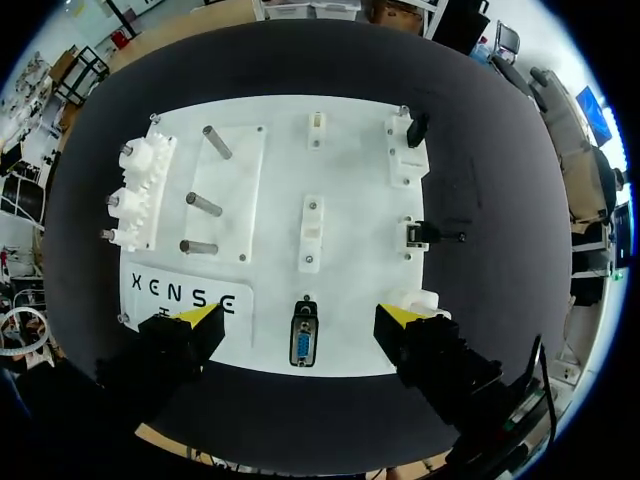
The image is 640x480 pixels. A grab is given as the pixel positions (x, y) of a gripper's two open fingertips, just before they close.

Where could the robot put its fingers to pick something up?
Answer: [[187, 136], [266, 172]]

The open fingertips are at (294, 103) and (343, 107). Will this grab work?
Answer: No

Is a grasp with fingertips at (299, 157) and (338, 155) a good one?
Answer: No

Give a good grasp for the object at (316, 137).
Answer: [[296, 130], [337, 131]]

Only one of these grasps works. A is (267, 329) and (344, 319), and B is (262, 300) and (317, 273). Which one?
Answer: A

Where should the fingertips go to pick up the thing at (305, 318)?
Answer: [[278, 327], [332, 329]]

